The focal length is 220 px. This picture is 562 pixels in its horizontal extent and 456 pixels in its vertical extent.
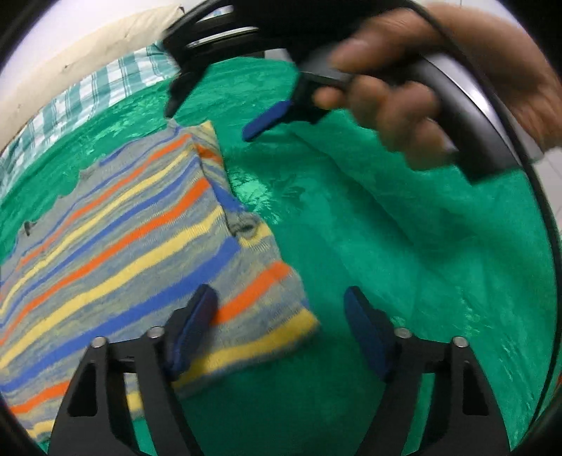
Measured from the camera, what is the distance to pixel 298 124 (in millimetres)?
236

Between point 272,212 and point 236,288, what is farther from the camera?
point 272,212

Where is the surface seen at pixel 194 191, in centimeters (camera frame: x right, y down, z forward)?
(-6.2, -3.1, 15.1)

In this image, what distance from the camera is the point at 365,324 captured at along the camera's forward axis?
3.23 inches

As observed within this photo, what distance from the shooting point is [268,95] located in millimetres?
303

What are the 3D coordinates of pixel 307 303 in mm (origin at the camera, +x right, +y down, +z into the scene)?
(16, 39, 115)

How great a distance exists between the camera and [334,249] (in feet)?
0.451

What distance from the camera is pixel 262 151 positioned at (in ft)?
0.661

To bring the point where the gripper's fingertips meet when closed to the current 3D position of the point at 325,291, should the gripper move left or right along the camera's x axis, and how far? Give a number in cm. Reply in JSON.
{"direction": "right", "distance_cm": 2.8}

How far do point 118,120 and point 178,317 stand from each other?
49.6cm

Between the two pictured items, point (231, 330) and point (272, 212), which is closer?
point (231, 330)

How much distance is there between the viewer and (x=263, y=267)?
12.5cm

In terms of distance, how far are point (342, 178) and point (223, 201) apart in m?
0.103

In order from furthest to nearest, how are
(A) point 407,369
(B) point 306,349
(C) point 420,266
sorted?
(C) point 420,266 > (B) point 306,349 > (A) point 407,369

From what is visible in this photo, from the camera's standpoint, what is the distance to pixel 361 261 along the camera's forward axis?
132 mm

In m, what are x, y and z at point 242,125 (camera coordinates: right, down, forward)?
(-0.043, -0.131, 0.237)

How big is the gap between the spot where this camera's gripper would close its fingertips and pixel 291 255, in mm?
23

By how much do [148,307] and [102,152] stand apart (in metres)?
0.303

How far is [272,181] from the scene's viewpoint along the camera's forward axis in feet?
0.575

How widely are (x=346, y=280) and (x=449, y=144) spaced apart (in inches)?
3.80

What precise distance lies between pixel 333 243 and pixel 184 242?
0.323ft

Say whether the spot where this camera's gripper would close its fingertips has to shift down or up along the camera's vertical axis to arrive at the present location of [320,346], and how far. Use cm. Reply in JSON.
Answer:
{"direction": "down", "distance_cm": 2.5}

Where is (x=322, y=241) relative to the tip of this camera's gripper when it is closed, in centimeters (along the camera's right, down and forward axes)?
(2.9, -2.9, 1.1)

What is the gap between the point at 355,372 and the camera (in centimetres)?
9.1

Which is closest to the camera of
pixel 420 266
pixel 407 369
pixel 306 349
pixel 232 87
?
pixel 407 369

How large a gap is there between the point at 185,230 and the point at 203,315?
67mm
